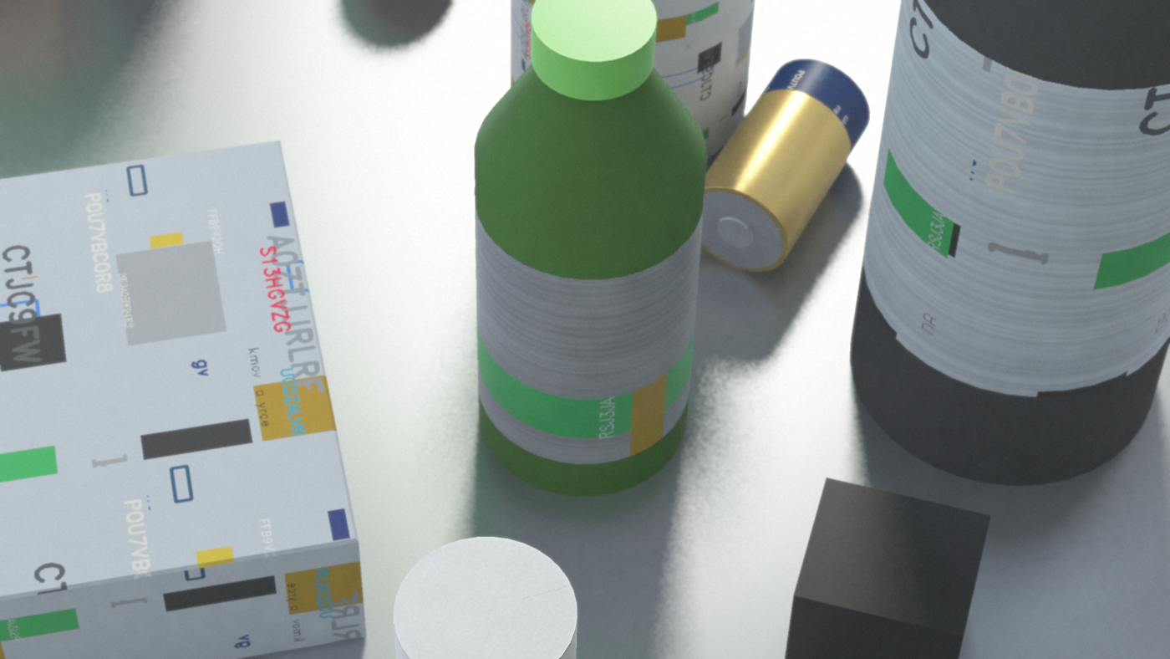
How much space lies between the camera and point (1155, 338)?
0.712 meters

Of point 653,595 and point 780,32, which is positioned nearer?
point 653,595

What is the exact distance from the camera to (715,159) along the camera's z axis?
81.9 cm

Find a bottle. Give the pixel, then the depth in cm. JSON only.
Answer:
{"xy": [587, 254], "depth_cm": 65.8}

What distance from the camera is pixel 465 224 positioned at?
2.624ft

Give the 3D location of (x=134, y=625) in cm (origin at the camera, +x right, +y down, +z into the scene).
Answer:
(-11.5, 7.5, 67.8)

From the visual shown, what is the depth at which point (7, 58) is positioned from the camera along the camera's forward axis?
84.1cm

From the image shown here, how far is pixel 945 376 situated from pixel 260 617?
193 mm

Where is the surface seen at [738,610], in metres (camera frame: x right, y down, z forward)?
(0.041, 0.075, 0.712)

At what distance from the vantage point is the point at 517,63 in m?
0.803

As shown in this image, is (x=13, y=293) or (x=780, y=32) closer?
(x=13, y=293)

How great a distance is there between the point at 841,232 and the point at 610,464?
0.399 feet

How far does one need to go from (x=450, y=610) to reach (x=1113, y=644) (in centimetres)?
32.0

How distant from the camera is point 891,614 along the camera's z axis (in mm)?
660

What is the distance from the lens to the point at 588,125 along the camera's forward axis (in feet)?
2.110

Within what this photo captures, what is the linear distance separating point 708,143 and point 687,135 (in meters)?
0.145

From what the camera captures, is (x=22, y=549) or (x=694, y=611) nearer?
(x=22, y=549)

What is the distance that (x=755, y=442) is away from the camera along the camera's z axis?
74.9 cm
